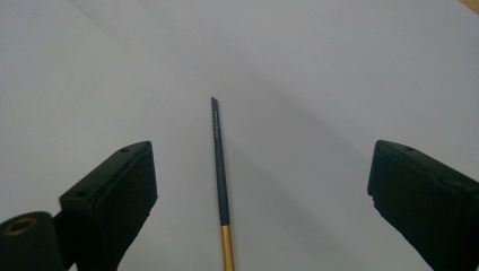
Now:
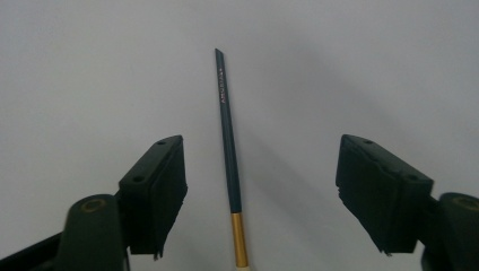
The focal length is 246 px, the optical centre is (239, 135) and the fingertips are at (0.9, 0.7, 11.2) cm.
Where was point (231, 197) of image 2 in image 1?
[221, 209]
